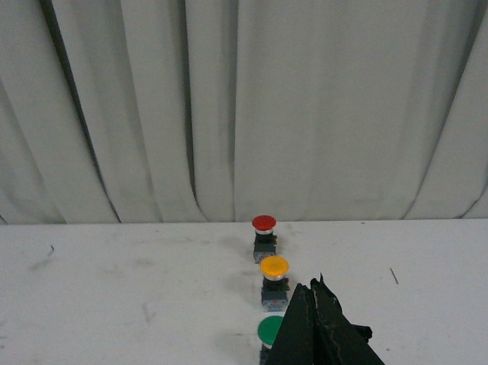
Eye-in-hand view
Prompt: Which fits the blank to make this true, closer to or farther from: 'the cap at 268,325 is ___ the camera than the red-capped button at 264,222'?
[A] closer to
[B] farther from
Response: [A]

Prompt: If the screen darkens row by row starting at the top, which of the cap at 268,325 or the yellow button at 274,267 goes dark first?
[A] the yellow button
[B] the cap
Response: [A]

